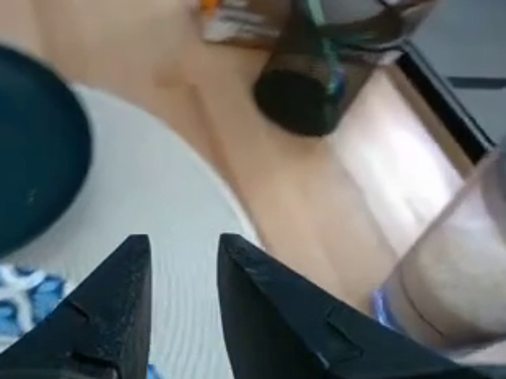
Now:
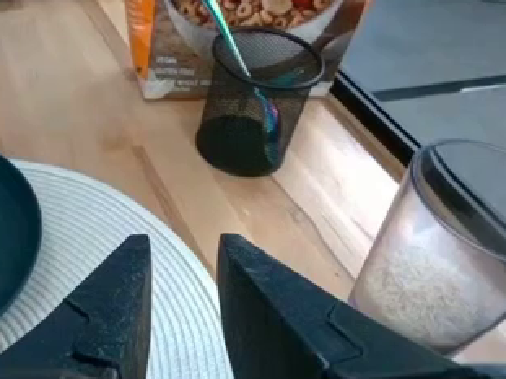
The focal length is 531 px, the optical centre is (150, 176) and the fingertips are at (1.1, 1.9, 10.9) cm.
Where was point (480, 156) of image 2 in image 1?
out of view
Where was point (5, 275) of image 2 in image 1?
[49, 196]
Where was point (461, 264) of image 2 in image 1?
out of view
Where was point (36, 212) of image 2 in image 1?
[88, 135]
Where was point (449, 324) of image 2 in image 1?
[501, 311]
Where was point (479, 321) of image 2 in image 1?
out of view
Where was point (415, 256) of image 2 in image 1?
[473, 240]
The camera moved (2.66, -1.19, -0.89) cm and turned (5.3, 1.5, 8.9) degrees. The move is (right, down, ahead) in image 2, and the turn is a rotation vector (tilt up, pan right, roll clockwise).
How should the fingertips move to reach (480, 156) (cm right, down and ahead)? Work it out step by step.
In image 1: out of view, so can't triangulate
Depth by eye ≈ 27.7 cm
Right of the camera ≈ 17.4 cm
Down from the camera ≈ -1.0 cm
Offset = (right, down, depth) - fingertips = (17.4, -1.0, 27.7) - (1.1, 1.9, 10.9) = (16.3, -2.9, 16.8) cm
Between the fingers? no
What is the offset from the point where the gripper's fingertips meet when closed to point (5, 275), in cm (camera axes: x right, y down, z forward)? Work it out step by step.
In image 1: (49, 196)
Lens distortion: small
Without the rotation = (49, 196) rotated by (-5.3, -1.5, -8.9) degrees = (42, 262)
Disparity in x = 42 - 5 = 37 px
Pixels from centre = 42 - 150 = -108 px
Depth = (focal length · move right - pixels from centre · move ahead) / disparity = (531 · 2.66 - (-108) · (-0.89)) / 37 = (1412.46 - 96.12) / 37 = 1316.34 / 37 = 35.6 cm
Right of the camera = (x - centre x) · depth / focal length = (5 - 150) · 35.6 / 531 = -9.7 cm
Down from the camera = (y - centre y) · depth / focal length = (275 - 176) · 35.6 / 531 = 6.6 cm
Offset = (right, down, depth) - fingertips = (-9.7, 6.6, 35.6) - (1.1, 1.9, 10.9) = (-10.8, 4.7, 24.7) cm
Between the fingers? no
